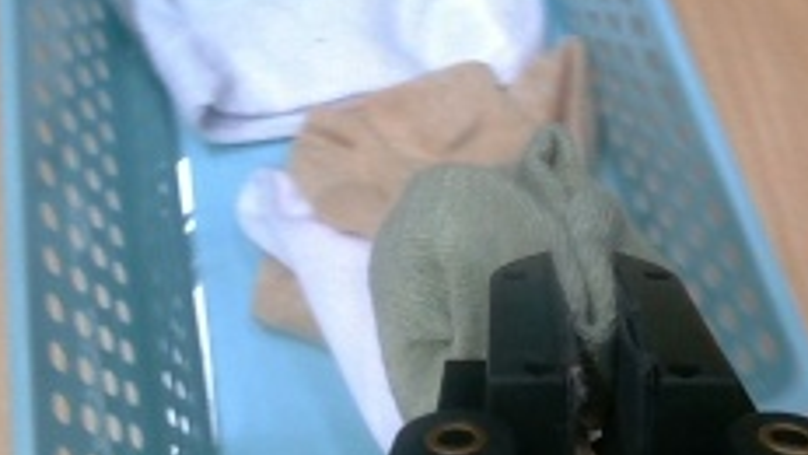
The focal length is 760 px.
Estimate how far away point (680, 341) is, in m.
0.085
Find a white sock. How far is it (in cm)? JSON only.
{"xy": [274, 40], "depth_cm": 32.0}
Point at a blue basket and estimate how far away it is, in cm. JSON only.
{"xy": [190, 432], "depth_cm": 27.0}
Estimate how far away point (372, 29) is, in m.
0.329
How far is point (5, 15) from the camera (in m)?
0.236
